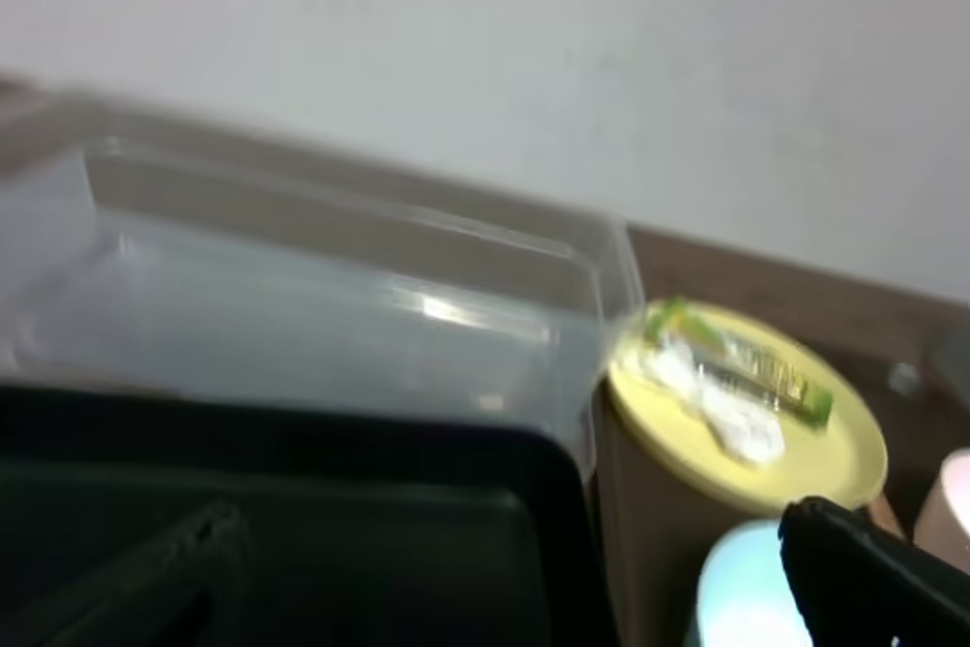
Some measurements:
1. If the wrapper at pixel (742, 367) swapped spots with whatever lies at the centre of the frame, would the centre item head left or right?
Right
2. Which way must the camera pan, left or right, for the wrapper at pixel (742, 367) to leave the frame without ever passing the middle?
Left
